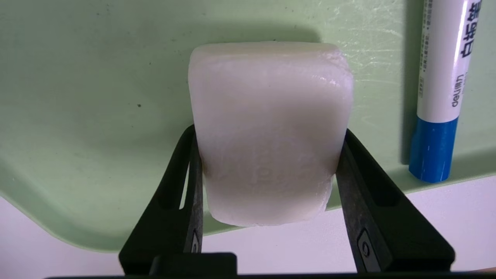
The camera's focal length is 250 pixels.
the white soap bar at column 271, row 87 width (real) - 6.2 cm.
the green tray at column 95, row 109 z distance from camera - 11.7 cm.
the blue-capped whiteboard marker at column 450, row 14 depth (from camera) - 8.4 cm.
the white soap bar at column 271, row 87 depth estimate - 9.2 cm.
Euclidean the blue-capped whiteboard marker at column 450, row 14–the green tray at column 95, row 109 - 14.7 cm.
